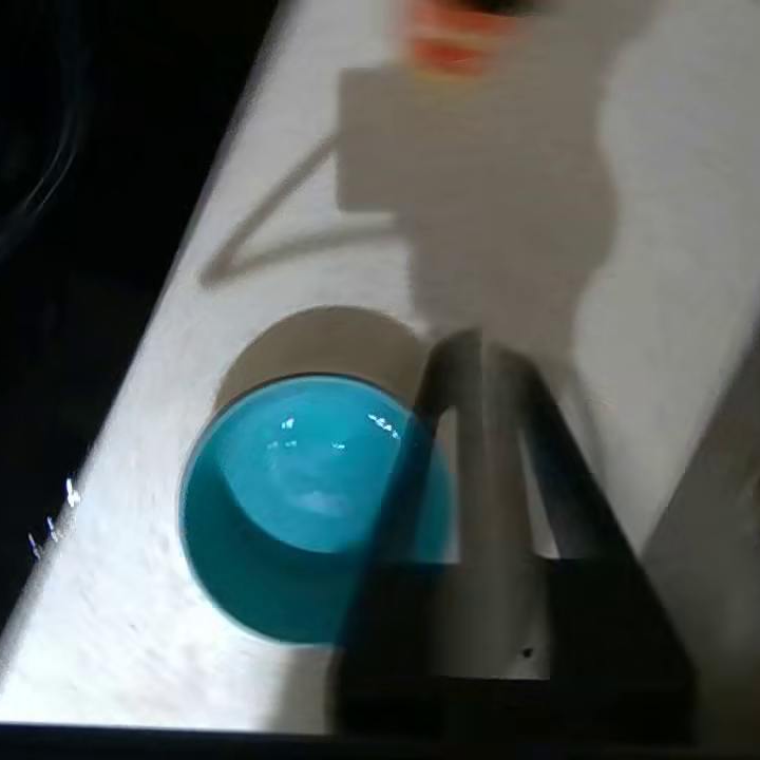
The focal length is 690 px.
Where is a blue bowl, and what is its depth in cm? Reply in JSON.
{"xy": [290, 466], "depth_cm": 33.1}
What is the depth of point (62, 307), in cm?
32.5
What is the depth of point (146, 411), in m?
0.34
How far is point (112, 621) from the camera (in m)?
0.34
